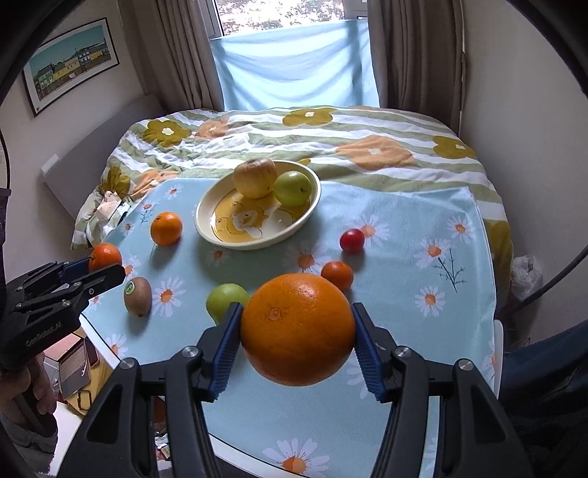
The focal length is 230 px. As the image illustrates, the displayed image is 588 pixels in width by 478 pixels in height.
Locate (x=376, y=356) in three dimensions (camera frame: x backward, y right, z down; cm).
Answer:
(-7.4, 3.0, 3.9)

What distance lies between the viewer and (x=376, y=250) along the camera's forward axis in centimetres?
28.0

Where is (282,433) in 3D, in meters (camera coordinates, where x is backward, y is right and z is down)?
(-0.165, -0.012, 0.176)

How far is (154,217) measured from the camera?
0.412 meters

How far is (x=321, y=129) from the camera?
90.1cm

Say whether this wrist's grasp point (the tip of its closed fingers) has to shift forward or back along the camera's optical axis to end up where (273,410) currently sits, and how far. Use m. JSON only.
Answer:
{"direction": "forward", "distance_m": 0.053}

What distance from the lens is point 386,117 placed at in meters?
0.907

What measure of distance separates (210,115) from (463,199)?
1.555 meters

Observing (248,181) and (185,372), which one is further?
(248,181)

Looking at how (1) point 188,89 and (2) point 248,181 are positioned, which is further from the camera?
(1) point 188,89

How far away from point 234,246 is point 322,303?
7.85 inches

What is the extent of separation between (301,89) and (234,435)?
170.0 centimetres

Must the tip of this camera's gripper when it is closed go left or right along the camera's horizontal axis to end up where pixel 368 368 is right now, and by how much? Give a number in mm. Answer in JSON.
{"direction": "right", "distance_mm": 28}

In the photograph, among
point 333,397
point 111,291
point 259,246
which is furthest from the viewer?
point 111,291

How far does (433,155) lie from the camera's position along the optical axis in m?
0.692

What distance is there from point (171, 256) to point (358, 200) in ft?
1.043

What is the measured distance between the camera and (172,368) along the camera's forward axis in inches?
2.50

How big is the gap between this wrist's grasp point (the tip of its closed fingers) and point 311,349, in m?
0.044

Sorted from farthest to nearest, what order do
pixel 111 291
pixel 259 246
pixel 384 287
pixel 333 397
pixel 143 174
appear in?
pixel 143 174, pixel 111 291, pixel 259 246, pixel 384 287, pixel 333 397

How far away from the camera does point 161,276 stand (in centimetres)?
31.0

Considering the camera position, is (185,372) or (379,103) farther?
(379,103)

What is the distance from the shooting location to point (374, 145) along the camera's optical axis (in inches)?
29.87

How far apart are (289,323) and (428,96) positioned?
4.982 ft

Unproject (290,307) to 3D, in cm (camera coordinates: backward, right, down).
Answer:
(-9.5, -0.2, 2.4)

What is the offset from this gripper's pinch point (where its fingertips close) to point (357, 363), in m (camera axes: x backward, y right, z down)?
(-0.072, 0.061, 0.076)

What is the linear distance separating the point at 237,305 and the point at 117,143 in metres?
1.531

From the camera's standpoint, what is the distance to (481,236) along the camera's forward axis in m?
0.248
